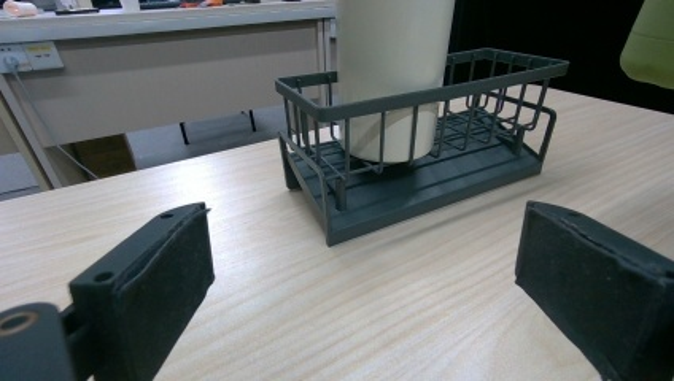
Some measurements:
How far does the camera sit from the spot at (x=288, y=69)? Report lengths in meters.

1.556

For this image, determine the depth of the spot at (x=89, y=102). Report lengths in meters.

1.266

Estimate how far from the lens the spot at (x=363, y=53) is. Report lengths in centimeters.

22.6

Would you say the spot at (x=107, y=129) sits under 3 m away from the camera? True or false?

True.

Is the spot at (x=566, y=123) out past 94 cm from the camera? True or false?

False.

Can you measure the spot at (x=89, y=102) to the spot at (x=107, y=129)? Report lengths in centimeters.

11.4

